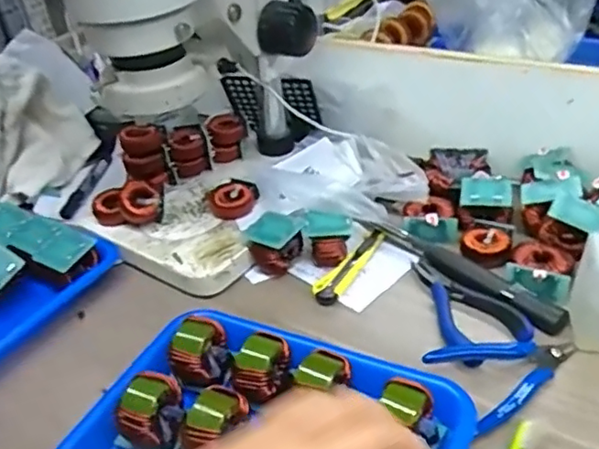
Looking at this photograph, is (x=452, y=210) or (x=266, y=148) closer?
(x=452, y=210)

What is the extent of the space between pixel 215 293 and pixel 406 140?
30.7 cm

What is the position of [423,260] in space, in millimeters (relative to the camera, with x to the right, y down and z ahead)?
(118, 34, 580)

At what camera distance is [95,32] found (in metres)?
0.476

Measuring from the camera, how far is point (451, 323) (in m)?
0.495

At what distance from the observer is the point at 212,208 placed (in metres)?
0.625

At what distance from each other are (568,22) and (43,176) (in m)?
0.701

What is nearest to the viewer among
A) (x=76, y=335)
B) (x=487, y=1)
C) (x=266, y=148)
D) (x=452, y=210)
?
(x=76, y=335)

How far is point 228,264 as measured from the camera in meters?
0.561

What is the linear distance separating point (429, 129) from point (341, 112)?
4.46 inches

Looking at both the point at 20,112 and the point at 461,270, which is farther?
the point at 20,112

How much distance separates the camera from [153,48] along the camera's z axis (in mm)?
502

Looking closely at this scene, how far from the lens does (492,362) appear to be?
47.1 centimetres

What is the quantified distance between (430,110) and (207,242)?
11.53 inches

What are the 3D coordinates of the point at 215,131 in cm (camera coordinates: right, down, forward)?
(-9.6, -10.6, 69.4)

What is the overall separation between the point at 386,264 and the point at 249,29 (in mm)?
265

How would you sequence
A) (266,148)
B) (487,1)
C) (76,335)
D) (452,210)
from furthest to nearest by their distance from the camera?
(487,1), (266,148), (452,210), (76,335)

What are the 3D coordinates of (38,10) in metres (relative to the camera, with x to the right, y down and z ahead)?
(-0.605, -0.495, 1.405)

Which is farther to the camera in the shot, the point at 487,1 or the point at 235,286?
the point at 487,1

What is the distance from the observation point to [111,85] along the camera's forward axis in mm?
507

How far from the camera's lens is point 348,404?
0.257 metres

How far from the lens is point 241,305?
56.1 centimetres

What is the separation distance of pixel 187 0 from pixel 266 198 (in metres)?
0.202
